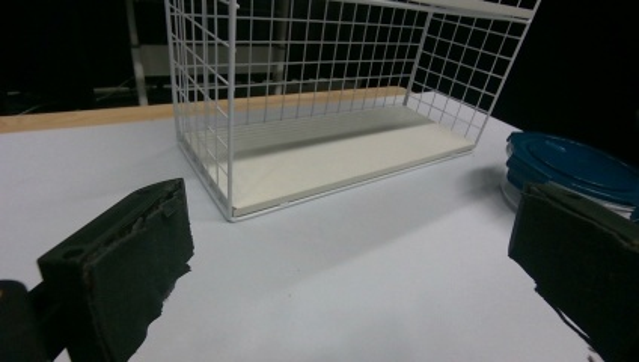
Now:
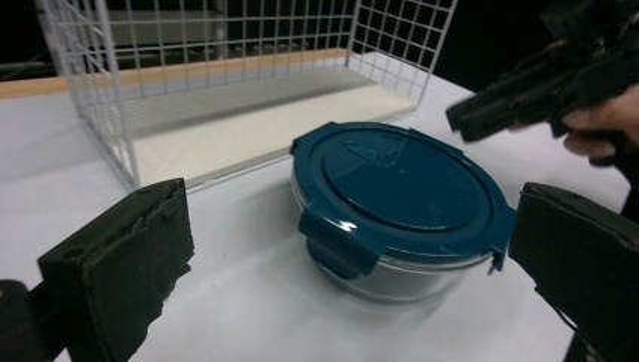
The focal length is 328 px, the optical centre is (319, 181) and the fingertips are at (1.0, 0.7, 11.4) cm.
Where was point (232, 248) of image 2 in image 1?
[305, 263]
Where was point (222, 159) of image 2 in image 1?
[296, 184]
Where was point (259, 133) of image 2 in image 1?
[327, 163]
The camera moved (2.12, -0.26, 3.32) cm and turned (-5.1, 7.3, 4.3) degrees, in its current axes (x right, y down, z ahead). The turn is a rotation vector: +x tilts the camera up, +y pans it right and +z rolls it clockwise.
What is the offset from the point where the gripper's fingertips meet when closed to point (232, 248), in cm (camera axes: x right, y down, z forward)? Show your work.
Same point in image 1: (305, 263)
Lens distortion: small
With the camera's turn undone = (305, 263) rotated by (5.1, -7.3, -4.3) degrees = (268, 236)
Parallax in x = 268 - 232 = 36 px
Pixels from centre = 268 - 319 = -51 px
Depth = (focal length * move right - pixels from centre * move ahead) / parallax = (328 * 2.12 - (-51) * 3.32) / 36 = (695.36 - (-169.32)) / 36 = 864.68 / 36 = 24.0 cm
Right of the camera = (x - centre x) * depth / focal length = (232 - 319) * 24.0 / 328 = -6.4 cm
Down from the camera = (y - centre y) * depth / focal length = (248 - 181) * 24.0 / 328 = 4.9 cm
Offset = (right, down, depth) - fingertips = (-6.4, 4.9, 24.0) - (1.0, 0.7, 11.4) = (-7.4, 4.2, 12.6) cm
Is that point where the fingertips would close? no
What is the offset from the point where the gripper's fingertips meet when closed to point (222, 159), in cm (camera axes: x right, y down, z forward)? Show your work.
Same point in image 1: (296, 184)
Lens distortion: small
With the camera's turn undone = (296, 184) rotated by (5.1, -7.3, -4.3) degrees = (252, 158)
Parallax in x = 252 - 222 = 30 px
Pixels from centre = 252 - 319 = -67 px
Depth = (focal length * move right - pixels from centre * move ahead) / parallax = (328 * 2.12 - (-67) * 3.32) / 30 = (695.36 - (-222.44)) / 30 = 917.8 / 30 = 30.6 cm
Right of the camera = (x - centre x) * depth / focal length = (222 - 319) * 30.6 / 328 = -9.0 cm
Down from the camera = (y - centre y) * depth / focal length = (159 - 181) * 30.6 / 328 = -2.1 cm
Offset = (right, down, depth) - fingertips = (-9.0, -2.1, 30.6) - (1.0, 0.7, 11.4) = (-10.0, -2.8, 19.2) cm
Is that point where the fingertips would close? no
